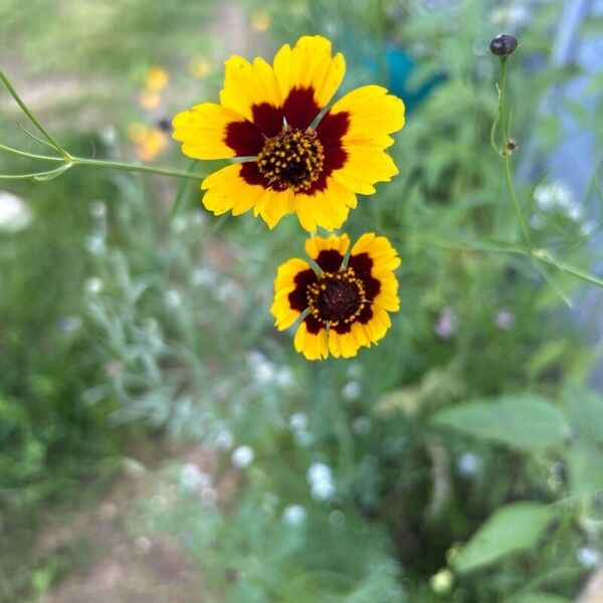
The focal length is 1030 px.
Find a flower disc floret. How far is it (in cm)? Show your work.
Pixel: (291, 159)
Opposite edges: (264, 177), (320, 141)
Span in pixels = sqrt((320 - 264)^2 + (177 - 141)^2) = 67 px
Real span: about 1.0 cm
Distance = focal length * real span / span in pixels = 1030 * 1.0 / 67 = 15.4 cm
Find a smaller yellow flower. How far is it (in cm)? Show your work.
Pixel: (338, 294)
Opposite edges: (294, 339), (393, 248)
Span in pixels = sqrt((393 - 294)^2 + (339 - 248)^2) = 134 px
Real span: about 2.1 cm
Distance = focal length * real span / span in pixels = 1030 * 2.1 / 134 = 16.1 cm
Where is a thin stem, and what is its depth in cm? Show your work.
Pixel: (507, 151)
Opposite edges: (500, 58), (529, 249)
Span in pixels = sqrt((529 - 500)^2 + (249 - 58)^2) = 193 px
Real span: about 2.9 cm
Distance = focal length * real span / span in pixels = 1030 * 2.9 / 193 = 15.5 cm
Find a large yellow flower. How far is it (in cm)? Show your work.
Pixel: (292, 137)
Opposite edges: (176, 139), (401, 127)
Span in pixels = sqrt((401 - 176)^2 + (139 - 127)^2) = 225 px
Real span: about 3.4 cm
Distance = focal length * real span / span in pixels = 1030 * 3.4 / 225 = 15.6 cm
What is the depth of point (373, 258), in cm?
16.5
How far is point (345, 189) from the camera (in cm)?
15.5
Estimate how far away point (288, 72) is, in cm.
15.2
